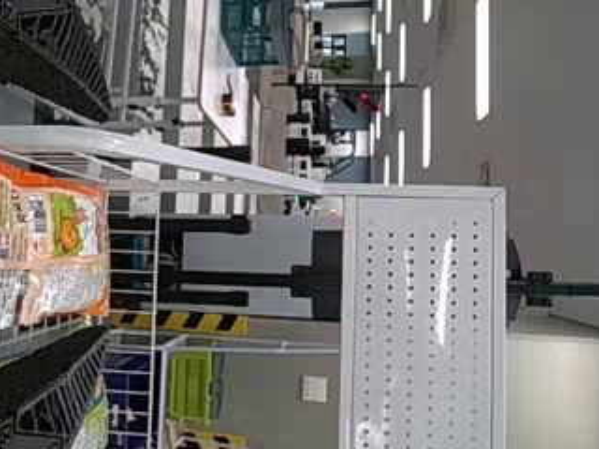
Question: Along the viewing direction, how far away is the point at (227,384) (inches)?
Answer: Looks like 84.8 inches.

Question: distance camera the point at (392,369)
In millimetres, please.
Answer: 500 millimetres.

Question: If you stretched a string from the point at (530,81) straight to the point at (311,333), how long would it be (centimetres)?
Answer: Somewhere around 264.5 centimetres.

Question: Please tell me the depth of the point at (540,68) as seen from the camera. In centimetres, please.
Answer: 314.3 centimetres or so.

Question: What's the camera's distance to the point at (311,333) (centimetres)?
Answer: It's 216.1 centimetres away.

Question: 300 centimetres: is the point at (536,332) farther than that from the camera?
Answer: No.

